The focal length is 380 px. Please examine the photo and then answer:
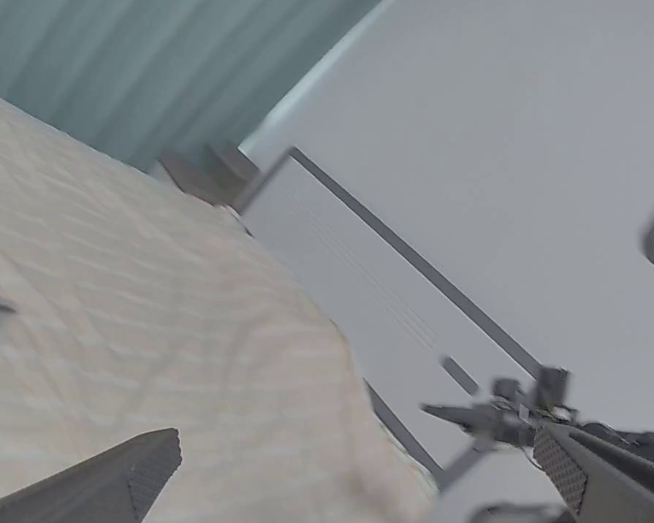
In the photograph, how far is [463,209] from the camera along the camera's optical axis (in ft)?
4.095

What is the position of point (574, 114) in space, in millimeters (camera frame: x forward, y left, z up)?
(1113, -869, 519)

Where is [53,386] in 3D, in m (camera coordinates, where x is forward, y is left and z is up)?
(0.448, 0.378, -0.174)

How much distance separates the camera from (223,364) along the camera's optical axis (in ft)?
2.606

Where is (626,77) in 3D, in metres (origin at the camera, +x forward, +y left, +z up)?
(1.029, -1.075, 0.663)

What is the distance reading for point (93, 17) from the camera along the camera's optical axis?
1.135m

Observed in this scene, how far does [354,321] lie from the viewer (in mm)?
1323

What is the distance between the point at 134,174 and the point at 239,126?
787mm

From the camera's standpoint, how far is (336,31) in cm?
177.1

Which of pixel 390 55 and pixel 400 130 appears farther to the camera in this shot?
pixel 390 55

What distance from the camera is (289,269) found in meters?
1.455

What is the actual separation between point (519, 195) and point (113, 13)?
1.628 meters

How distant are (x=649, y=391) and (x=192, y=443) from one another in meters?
1.121

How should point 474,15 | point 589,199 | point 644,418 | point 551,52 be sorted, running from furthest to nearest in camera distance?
point 474,15 > point 551,52 > point 589,199 > point 644,418

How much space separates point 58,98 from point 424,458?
1842mm

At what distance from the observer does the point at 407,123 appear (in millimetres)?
1486

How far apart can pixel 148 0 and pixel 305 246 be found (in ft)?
3.844

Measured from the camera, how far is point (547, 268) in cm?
104.5

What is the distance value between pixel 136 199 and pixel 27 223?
512mm

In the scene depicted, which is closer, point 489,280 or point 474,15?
point 489,280

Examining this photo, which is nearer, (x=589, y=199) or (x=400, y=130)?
(x=589, y=199)

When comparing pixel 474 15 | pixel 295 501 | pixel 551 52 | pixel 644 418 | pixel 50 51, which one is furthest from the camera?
pixel 474 15

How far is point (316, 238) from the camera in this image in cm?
153.0
